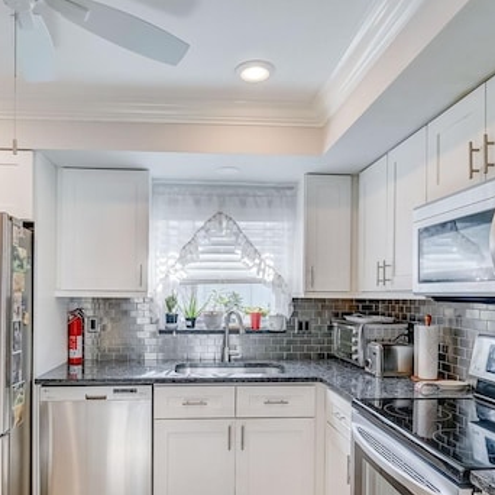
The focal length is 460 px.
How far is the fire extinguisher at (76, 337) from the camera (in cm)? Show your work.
Endpoints: (76, 308), (74, 366)
Actual size ≈ 38.8 cm
Apparent size = √((76 − 74)² + (366 − 308)²) = 58 px
Depth = focal length × actual size ÷ apparent size = 460 × 38.8 ÷ 58 = 307.7 cm
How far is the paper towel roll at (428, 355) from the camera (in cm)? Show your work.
Endpoints: (426, 324), (425, 380)
Actual size ≈ 29.8 cm
Apparent size = √((426 − 425)² + (380 − 324)²) = 56 px
Depth = focal length × actual size ÷ apparent size = 460 × 29.8 ÷ 56 = 244.8 cm
